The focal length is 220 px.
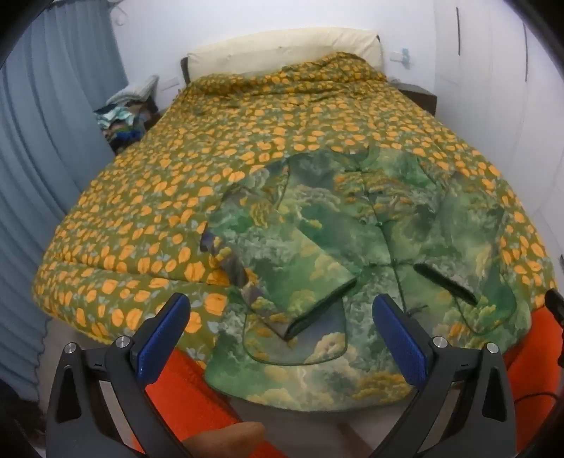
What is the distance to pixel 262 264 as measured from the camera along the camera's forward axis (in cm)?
34.3

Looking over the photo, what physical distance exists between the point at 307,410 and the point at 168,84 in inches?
100.75

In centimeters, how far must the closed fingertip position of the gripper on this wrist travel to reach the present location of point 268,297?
17.6

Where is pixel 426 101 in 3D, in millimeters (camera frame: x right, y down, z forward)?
(1225, -1111, 1258)

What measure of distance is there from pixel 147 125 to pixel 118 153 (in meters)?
0.415

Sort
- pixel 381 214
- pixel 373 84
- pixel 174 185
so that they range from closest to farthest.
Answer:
1. pixel 381 214
2. pixel 174 185
3. pixel 373 84

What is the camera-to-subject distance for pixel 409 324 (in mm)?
81

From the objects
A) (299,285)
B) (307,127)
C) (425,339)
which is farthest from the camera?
(307,127)

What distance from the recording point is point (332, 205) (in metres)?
0.449

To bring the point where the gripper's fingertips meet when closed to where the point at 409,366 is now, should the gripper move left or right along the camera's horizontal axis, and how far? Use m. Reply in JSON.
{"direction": "right", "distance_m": 0.054}

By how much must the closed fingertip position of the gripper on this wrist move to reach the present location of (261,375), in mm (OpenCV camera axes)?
(-24, 144, 102)

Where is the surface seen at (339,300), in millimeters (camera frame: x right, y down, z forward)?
(87, 98, 305)

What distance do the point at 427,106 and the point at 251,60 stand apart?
151.1 cm

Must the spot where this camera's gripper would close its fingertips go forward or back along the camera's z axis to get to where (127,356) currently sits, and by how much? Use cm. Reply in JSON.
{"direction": "back", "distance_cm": 7.1}

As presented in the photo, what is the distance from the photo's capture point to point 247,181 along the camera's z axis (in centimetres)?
52.7

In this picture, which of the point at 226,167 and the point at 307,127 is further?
the point at 307,127

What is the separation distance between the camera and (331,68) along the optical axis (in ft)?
3.902

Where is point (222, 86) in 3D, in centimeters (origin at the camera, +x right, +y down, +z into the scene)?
(-40.1, -103.1, 122.7)

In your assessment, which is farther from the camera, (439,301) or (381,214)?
(381,214)

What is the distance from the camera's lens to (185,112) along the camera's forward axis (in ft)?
4.402

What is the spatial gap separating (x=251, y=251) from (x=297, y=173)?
10.04 inches

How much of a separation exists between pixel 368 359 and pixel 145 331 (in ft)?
0.865

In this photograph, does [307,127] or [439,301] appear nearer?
[439,301]

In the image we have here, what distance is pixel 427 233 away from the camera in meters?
0.362

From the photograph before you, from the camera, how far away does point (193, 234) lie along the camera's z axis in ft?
1.548

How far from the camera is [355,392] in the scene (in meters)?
0.211

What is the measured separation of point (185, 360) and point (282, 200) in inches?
14.26
